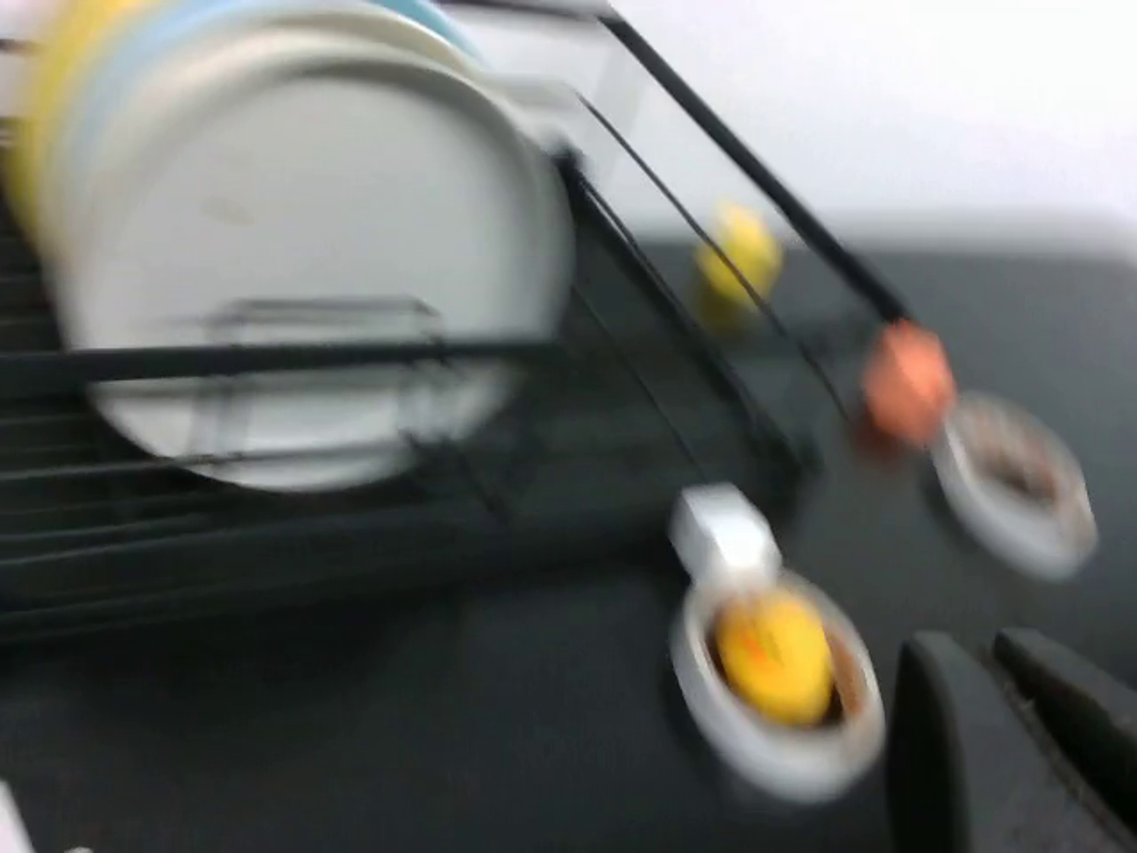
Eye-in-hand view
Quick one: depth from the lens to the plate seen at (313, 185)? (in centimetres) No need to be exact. 42 centimetres.
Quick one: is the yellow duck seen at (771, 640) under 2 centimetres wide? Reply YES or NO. NO.
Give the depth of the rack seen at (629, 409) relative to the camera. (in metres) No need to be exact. 0.64 metres.
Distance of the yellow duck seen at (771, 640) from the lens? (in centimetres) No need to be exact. 50 centimetres.
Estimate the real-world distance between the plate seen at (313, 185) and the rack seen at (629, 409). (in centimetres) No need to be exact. 27 centimetres.
